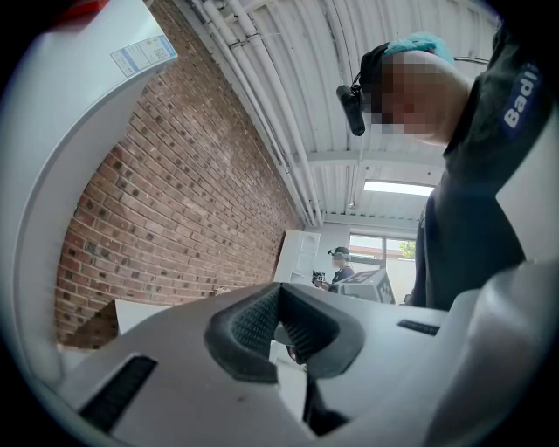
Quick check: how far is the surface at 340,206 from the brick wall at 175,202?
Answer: About 3.25 m
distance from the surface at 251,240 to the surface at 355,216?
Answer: About 2.95 m
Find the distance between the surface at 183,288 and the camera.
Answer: About 0.72 m
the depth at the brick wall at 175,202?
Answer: About 0.67 m
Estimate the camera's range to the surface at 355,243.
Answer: About 3.22 m
